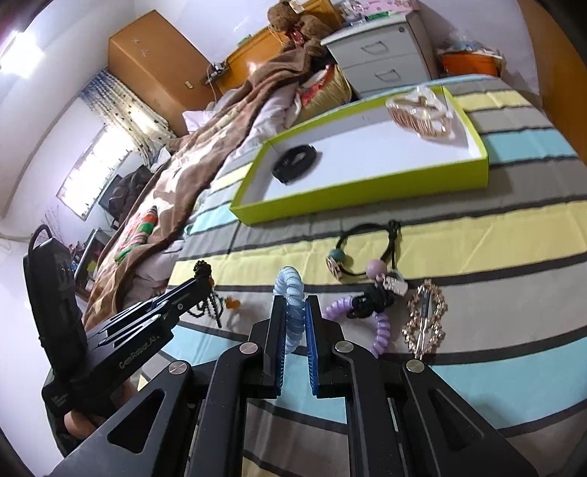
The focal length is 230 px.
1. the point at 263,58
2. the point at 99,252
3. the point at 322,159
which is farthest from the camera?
the point at 99,252

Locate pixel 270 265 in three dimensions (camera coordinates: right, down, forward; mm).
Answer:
(-23, 27, 229)

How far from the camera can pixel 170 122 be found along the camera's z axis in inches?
83.84

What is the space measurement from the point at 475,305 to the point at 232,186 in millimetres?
394

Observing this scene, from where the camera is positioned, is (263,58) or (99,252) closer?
(263,58)

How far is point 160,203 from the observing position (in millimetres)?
886

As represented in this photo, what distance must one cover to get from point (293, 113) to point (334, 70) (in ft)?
1.197

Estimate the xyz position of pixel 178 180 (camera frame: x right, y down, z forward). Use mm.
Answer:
(-485, -247, 861)

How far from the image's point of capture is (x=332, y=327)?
0.295 ft

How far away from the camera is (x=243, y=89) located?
113.2 cm

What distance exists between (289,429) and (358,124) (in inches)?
13.41

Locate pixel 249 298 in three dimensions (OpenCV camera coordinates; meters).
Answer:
(-0.044, 0.059, 0.220)

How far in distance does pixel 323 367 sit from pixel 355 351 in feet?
0.043

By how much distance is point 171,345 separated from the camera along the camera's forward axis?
0.248 metres

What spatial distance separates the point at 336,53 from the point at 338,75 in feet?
0.399

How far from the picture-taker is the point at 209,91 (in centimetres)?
179.7

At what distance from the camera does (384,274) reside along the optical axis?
0.470 ft

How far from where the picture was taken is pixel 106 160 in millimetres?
1922

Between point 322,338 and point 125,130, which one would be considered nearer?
point 322,338

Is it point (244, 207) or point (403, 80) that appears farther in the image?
point (403, 80)

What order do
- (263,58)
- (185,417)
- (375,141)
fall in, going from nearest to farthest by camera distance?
(185,417) → (375,141) → (263,58)

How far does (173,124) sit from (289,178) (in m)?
2.585

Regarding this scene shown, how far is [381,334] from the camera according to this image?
12.8 cm
